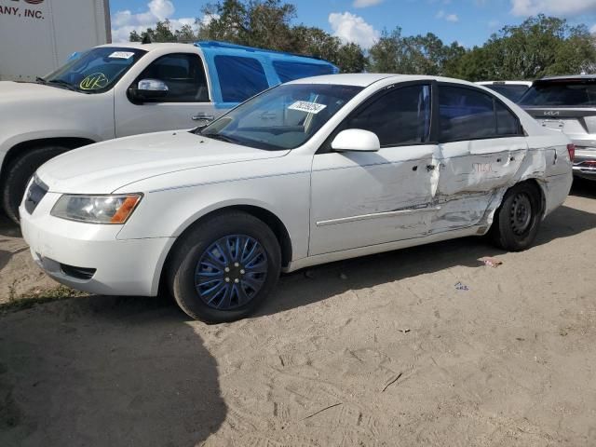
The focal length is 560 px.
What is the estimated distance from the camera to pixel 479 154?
4.78 meters

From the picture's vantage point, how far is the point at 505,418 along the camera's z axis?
114 inches

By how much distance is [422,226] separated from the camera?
4.59 meters

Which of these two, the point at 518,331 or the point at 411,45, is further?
the point at 411,45

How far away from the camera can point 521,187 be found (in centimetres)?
536

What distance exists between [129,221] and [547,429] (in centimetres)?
253

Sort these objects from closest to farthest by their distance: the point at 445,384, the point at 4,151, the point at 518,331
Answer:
1. the point at 445,384
2. the point at 518,331
3. the point at 4,151

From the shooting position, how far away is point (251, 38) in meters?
34.6

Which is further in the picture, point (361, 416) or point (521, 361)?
point (521, 361)

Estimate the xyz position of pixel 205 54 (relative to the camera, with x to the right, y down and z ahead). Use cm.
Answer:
(-104, -189, 621)

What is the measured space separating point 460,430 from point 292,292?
5.94 ft

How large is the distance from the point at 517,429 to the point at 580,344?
1.27 meters

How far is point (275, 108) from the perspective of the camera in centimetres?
458

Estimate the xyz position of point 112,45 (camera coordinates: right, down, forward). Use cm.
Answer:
(-212, -204, 635)

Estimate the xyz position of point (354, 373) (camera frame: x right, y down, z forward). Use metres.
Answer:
(0.33, 0.87, 3.23)

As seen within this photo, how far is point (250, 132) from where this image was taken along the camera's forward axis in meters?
4.34

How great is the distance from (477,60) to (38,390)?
46495mm

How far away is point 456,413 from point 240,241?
65.3 inches

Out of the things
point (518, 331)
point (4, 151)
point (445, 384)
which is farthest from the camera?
point (4, 151)

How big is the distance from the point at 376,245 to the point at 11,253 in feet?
10.0

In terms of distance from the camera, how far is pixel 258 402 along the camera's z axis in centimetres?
290

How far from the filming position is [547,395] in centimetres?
313

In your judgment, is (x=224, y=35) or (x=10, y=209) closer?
(x=10, y=209)
